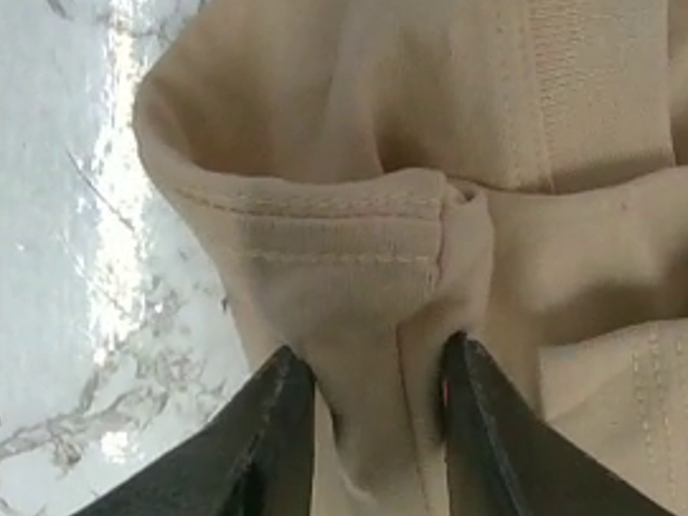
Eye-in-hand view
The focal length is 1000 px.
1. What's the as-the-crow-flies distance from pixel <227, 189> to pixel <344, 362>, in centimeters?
~3.0cm
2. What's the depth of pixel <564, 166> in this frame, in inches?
~5.8in
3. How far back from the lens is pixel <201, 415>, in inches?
~7.3in
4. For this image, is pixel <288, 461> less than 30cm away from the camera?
yes
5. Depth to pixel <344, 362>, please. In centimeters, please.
~14.6cm
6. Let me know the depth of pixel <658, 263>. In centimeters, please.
~15.3cm
